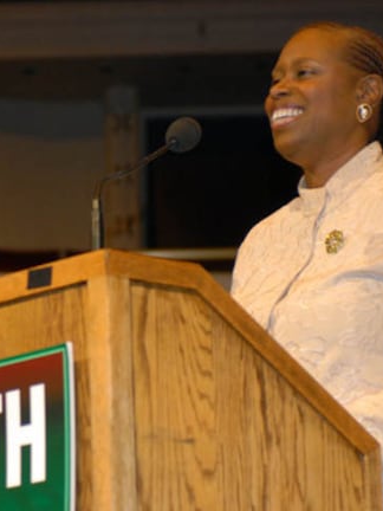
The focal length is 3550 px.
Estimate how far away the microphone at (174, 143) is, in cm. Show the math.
Edges: (199, 123), (91, 241)
True span across the line of sight: about 22.6 cm
Apparent span = sqrt((199 - 91)^2 + (241 - 123)^2) = 160 px
Depth = focal length * true span / apparent span = 3550 * 22.6 / 160 = 501.4 cm
